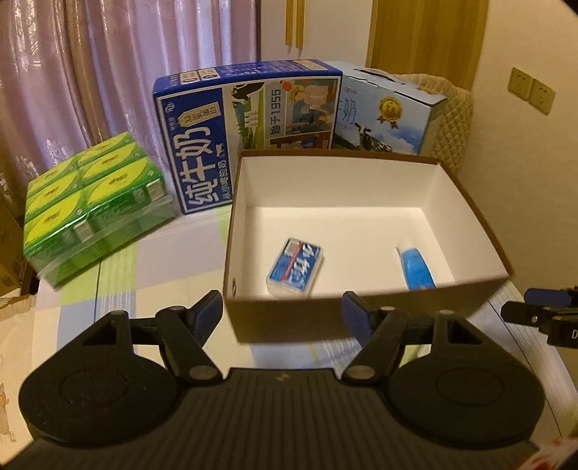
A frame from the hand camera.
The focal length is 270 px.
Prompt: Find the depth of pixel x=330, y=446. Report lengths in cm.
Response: 3.8 cm

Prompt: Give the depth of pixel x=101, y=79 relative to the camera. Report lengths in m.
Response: 0.872 m

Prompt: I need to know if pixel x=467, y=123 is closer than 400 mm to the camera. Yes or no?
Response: no

